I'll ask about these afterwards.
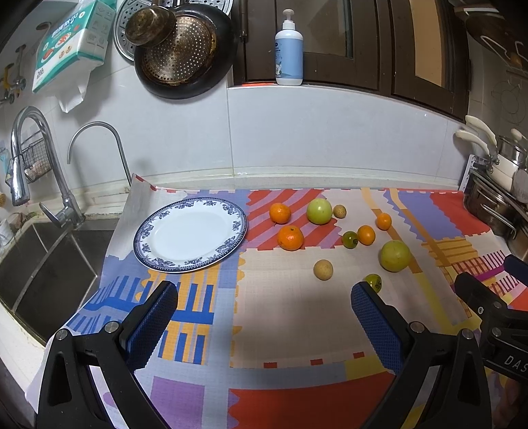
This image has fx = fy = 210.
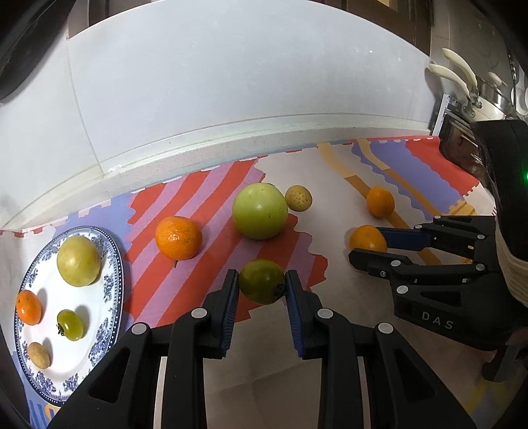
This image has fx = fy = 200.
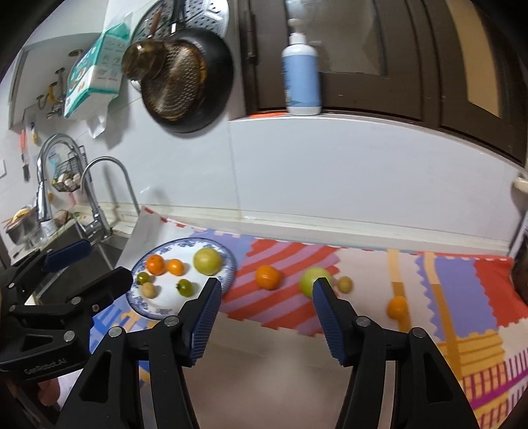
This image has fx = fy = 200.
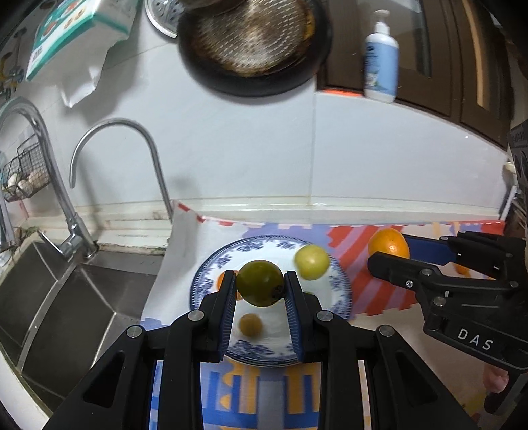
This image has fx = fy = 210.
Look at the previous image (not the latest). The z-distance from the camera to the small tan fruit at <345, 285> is 28.7 cm.
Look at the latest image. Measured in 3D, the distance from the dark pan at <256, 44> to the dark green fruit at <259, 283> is 27.4 cm.
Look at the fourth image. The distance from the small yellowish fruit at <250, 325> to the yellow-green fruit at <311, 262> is 11.5 cm.
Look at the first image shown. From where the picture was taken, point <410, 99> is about 41.3 cm away.
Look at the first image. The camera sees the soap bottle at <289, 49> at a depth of 33.1 cm.
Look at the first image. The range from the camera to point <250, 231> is 37.9 cm.
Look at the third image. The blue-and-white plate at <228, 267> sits 35.2 cm from the camera.
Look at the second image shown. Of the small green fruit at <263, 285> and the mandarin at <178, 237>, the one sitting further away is the mandarin.
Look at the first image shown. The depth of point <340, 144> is 44.3 cm.
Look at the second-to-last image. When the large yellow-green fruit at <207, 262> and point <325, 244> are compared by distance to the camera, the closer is the large yellow-green fruit at <207, 262>.
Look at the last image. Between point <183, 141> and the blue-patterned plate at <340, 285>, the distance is 33.6 cm.
